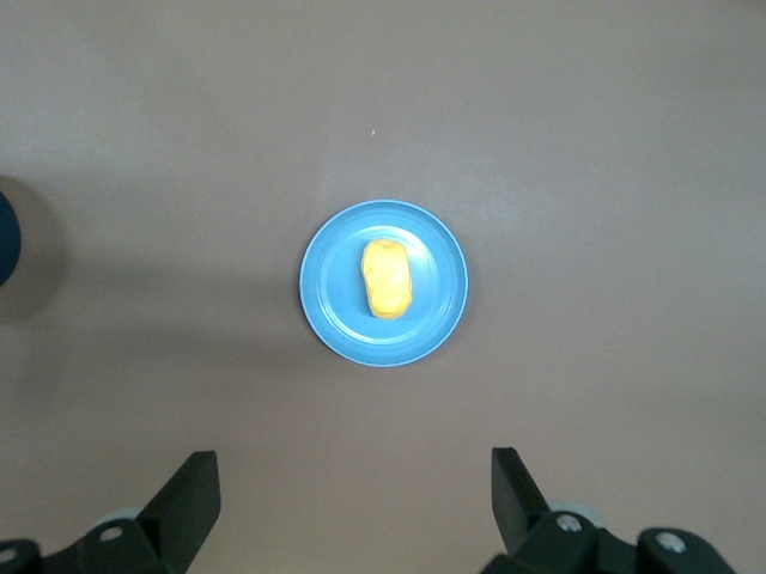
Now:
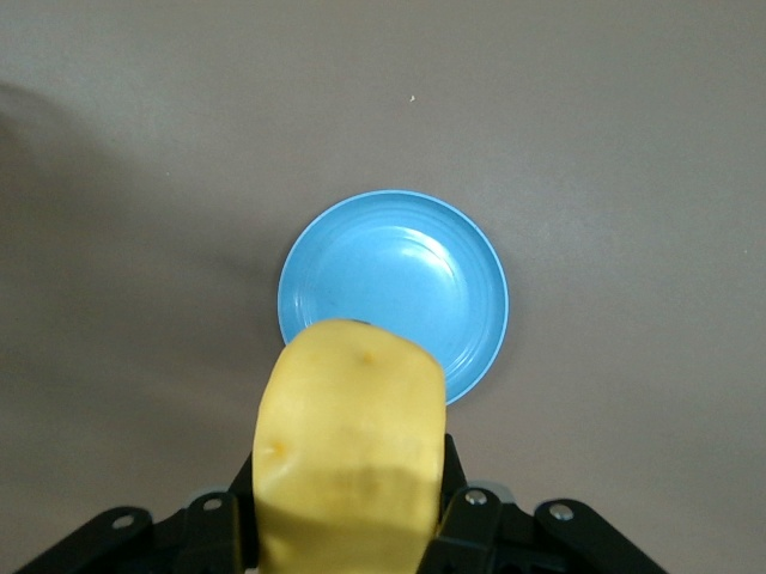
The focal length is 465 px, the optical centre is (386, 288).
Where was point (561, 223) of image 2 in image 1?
[493, 204]
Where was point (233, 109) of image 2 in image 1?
[241, 158]
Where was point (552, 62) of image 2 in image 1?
[467, 93]
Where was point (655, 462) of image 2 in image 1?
[585, 361]
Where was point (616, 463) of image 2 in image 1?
[560, 367]
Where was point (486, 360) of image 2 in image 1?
[457, 310]
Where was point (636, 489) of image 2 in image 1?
[576, 383]
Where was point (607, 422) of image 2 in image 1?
[548, 339]
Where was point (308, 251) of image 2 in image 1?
[316, 255]
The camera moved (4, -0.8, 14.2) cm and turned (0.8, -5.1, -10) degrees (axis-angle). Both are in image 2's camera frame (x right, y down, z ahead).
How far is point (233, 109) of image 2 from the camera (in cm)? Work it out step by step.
In image 1: (241, 158)
Lens distortion: small
Without the rotation = (241, 158) rotated by (-0.8, 5.1, 10) degrees = (309, 149)
Shift in x = 309 - 233 = 76 px
Pixels from centre = 309 - 386 = -77 px
Depth = (focal length * move right - pixels from centre * move ahead) / shift = (465 * 4 - (-77) * 14.2) / 76 = (1860 - (-1093.4)) / 76 = 2953.4 / 76 = 38.9 cm
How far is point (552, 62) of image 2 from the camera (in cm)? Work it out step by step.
In image 1: (467, 93)
Lens distortion: small
Without the rotation = (467, 93) rotated by (-0.8, 5.1, 10) degrees = (543, 117)
Shift in y = 117 - 62 = 55 px
Pixels from centre = 117 - 288 = -171 px
Depth = (focal length * move down - pixels from centre * move ahead) / shift = (465 * (-0.8) - (-171) * 14.2) / 55 = (-372 - (-2428.2)) / 55 = 2056.2 / 55 = 37.4 cm
